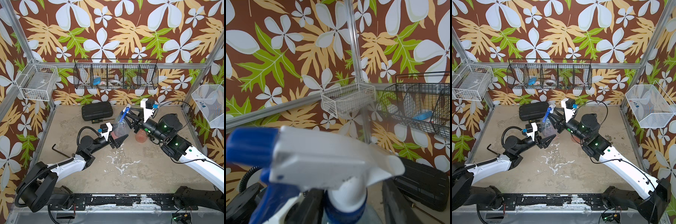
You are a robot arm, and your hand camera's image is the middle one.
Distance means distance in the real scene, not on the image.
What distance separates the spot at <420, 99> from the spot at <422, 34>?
Roughly 23.1cm.

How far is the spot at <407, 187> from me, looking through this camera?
46.5cm or so.

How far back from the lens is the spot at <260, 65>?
Approximately 56.1cm.

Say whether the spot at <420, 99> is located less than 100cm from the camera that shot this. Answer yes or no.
yes

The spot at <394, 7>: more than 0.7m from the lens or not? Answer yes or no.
no

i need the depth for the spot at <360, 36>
Approximately 70.5cm.

